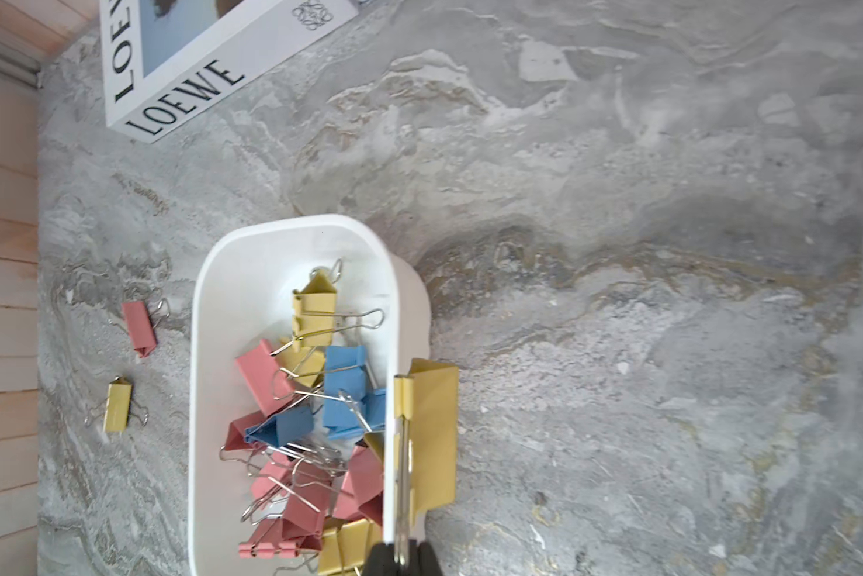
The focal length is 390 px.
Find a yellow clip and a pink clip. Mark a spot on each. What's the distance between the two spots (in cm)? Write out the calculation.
Yellow clip: pixel (117, 408), depth ≈ 41.9 cm
Pink clip: pixel (141, 330), depth ≈ 40.3 cm
Gap across the image ≈ 8.5 cm
Depth gap = 41.9 − 40.3 = 1.6 cm
Total distance = √(gap across the image² + depth gap²) = √(8.5² + 1.6²) = 8.6 cm
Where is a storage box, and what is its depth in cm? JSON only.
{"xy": [187, 45], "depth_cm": 32.0}
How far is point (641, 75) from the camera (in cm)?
19.9
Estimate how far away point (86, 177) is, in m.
0.48
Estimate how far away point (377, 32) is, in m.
0.28
